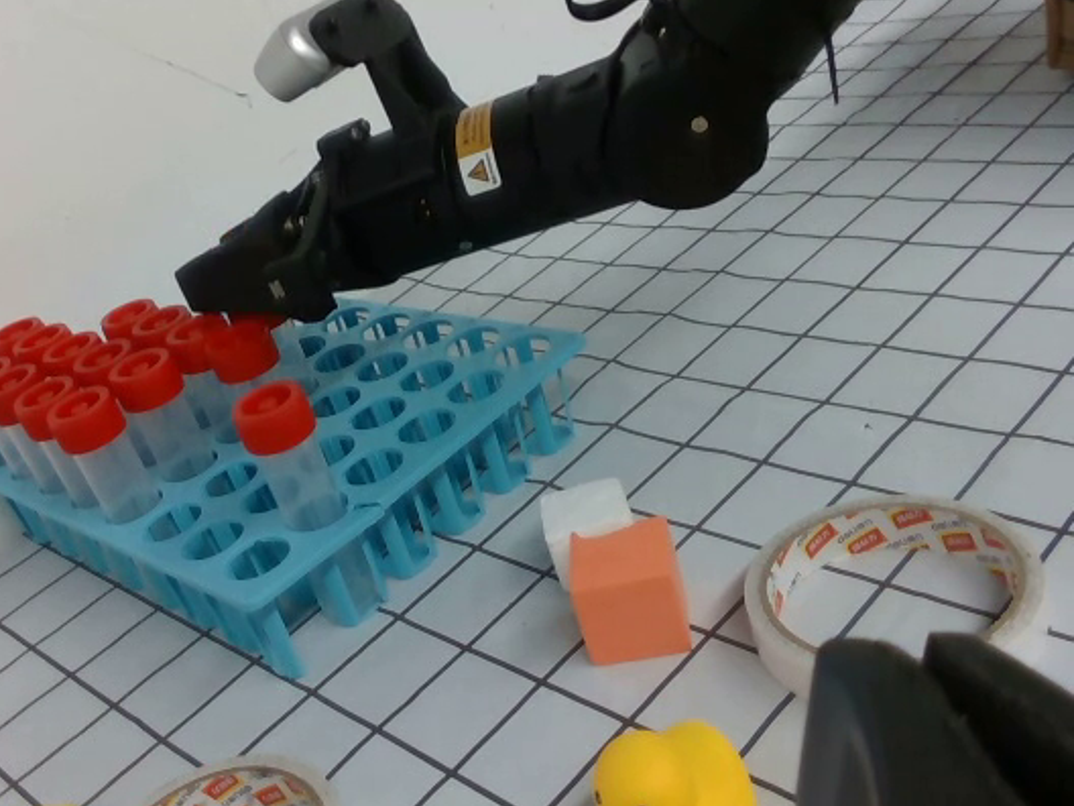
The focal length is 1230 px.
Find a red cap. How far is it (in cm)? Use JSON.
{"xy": [271, 416], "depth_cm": 45.0}
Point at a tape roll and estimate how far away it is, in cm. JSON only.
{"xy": [845, 532], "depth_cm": 43.9}
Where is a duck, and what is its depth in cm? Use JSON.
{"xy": [674, 788], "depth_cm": 33.5}
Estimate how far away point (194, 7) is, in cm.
67.7
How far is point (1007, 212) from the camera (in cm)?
62.7
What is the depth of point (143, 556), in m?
0.506
